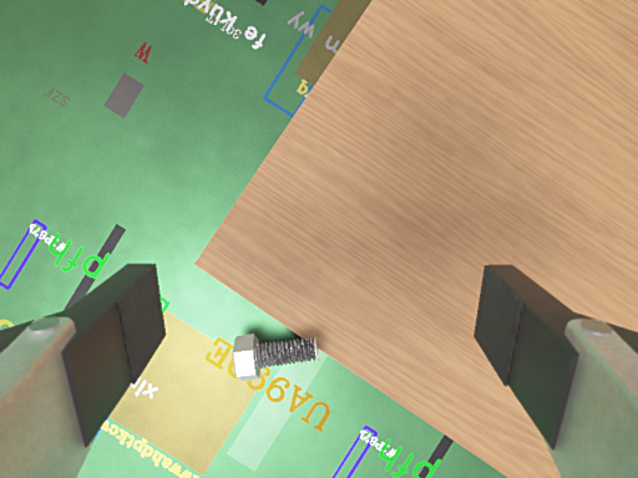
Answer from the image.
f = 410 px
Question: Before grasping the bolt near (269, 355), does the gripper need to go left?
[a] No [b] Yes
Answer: [b]

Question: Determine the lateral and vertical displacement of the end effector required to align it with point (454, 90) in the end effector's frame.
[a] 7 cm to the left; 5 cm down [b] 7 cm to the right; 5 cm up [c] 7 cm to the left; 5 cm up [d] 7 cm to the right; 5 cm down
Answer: [b]

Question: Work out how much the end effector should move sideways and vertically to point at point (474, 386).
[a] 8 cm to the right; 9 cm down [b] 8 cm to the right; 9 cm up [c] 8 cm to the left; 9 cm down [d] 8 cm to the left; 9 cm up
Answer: [a]

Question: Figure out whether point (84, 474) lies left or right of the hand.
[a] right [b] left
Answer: [b]

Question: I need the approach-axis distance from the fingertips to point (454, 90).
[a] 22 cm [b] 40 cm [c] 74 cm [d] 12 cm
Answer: [d]

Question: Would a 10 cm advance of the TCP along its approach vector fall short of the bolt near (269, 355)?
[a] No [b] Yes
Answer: [a]

